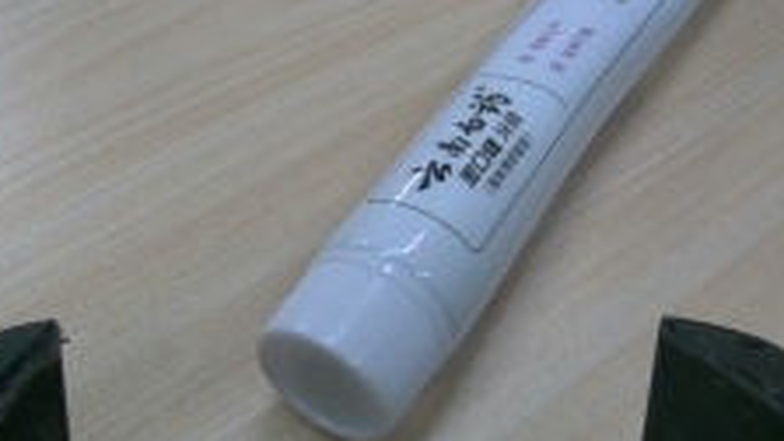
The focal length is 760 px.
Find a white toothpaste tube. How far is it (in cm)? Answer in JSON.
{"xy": [376, 313], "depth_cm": 12.1}
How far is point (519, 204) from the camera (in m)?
0.140
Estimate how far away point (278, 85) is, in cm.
19.6
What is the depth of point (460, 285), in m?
0.128
